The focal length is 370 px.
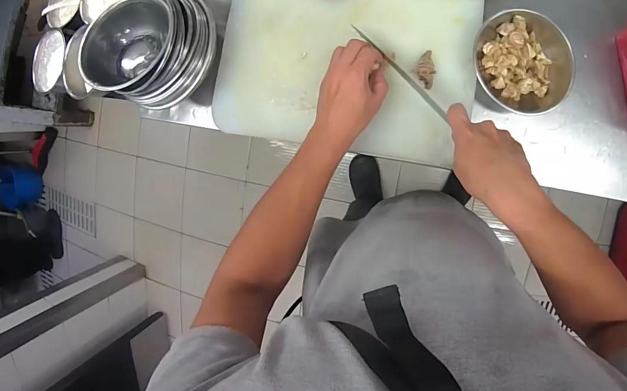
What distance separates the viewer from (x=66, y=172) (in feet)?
5.914

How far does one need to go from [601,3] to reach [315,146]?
53.6 centimetres

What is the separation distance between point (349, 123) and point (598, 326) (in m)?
0.371

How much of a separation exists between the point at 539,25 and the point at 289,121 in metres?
0.412

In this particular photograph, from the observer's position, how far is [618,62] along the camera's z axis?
41.0cm

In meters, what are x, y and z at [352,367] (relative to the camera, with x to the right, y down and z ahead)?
(0.021, 0.106, 0.205)

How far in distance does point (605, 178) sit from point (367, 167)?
3.059 feet

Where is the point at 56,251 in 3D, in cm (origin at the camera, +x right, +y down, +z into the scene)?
(-174.4, 40.7, 197.5)

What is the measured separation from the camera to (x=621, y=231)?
107.3 cm

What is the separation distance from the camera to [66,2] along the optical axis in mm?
679

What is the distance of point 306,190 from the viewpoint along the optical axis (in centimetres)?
42.3

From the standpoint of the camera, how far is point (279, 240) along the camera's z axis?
402mm

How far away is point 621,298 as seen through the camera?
257 mm

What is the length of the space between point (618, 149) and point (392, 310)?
500 millimetres

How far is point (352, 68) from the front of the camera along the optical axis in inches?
16.19

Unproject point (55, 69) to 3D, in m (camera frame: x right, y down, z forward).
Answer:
(-0.678, -0.293, 0.716)

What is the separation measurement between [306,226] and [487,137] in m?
0.228

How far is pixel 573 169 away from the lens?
0.461m
